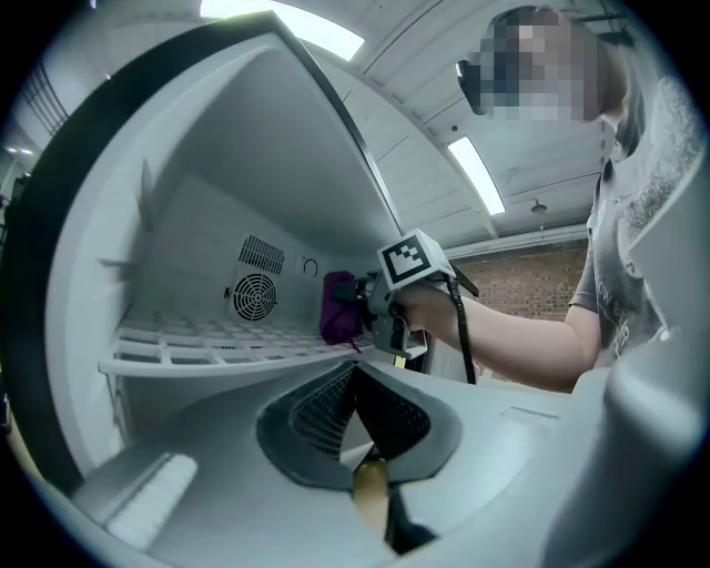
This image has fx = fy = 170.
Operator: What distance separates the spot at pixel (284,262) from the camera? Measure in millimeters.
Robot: 316 millimeters
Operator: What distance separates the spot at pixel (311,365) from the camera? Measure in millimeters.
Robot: 152 millimeters
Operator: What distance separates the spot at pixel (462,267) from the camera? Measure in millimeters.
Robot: 3027 millimeters
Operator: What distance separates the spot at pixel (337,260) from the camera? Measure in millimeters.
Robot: 412 millimeters
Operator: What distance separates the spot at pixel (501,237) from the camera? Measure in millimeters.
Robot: 2167 millimeters
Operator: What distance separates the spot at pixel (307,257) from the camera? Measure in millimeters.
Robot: 370 millimeters
